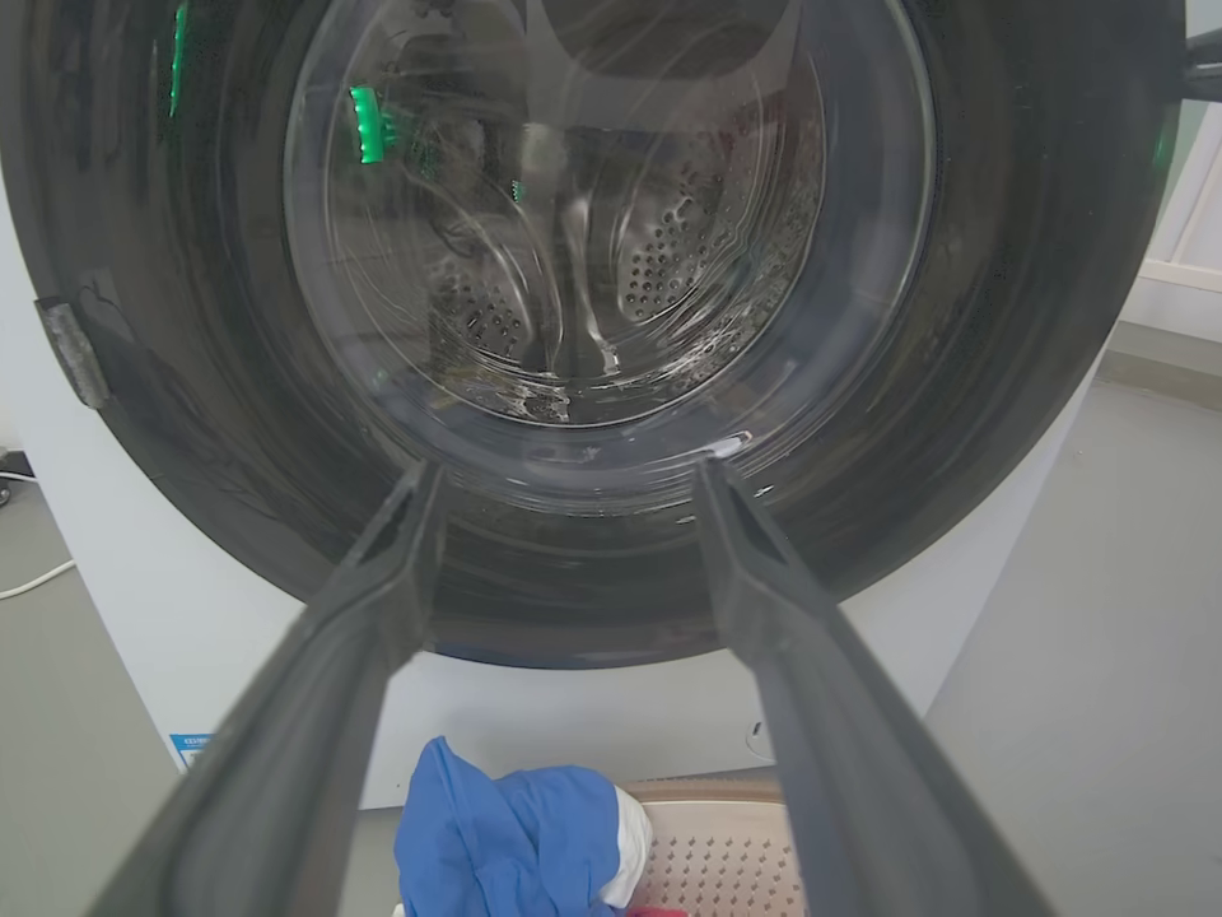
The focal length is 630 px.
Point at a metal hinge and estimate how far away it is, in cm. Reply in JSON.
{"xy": [71, 350], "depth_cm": 25.4}
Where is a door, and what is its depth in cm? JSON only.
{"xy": [567, 469], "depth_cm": 38.3}
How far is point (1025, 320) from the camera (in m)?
0.307
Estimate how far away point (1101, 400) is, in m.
1.259
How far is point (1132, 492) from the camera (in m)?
0.978
